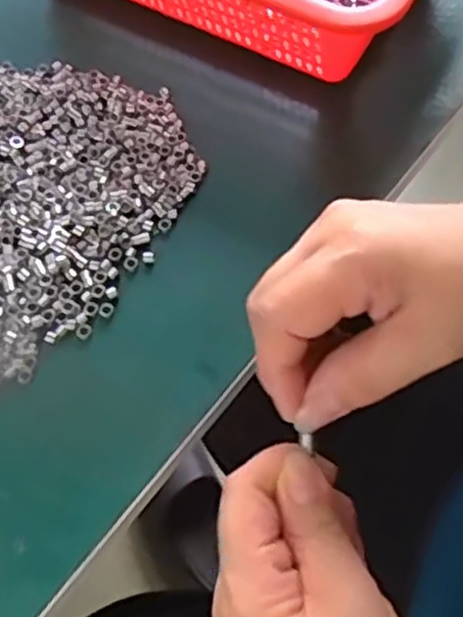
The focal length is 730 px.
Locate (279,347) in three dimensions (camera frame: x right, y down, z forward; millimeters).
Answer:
(18, 14, 274)

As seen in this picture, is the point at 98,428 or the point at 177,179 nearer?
the point at 98,428

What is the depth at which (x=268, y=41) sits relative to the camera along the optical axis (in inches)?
17.05

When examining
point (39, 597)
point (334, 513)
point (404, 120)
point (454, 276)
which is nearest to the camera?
point (454, 276)

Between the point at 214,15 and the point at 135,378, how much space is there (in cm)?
22.9

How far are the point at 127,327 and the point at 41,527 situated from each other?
10.2cm

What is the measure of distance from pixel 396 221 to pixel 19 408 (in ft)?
0.72

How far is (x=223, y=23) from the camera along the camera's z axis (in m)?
0.45

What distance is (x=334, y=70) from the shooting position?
1.407 feet

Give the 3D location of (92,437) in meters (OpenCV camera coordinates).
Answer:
(-0.068, 0.062, 0.382)

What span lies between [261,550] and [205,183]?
0.22 metres

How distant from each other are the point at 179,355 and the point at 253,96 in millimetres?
170

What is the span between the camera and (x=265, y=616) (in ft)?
0.94

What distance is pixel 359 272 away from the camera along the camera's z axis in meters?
0.26

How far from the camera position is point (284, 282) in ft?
0.90

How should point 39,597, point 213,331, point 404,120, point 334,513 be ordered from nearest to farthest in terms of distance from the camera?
point 334,513 < point 39,597 < point 213,331 < point 404,120

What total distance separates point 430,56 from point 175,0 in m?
0.17

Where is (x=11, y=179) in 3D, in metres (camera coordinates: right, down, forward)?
(-0.129, -0.076, 0.432)

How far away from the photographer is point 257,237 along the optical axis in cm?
41.3

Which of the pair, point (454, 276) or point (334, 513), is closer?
point (454, 276)

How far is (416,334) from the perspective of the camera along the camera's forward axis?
272 mm

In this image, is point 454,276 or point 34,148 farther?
point 34,148

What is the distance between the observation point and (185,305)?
0.40 m
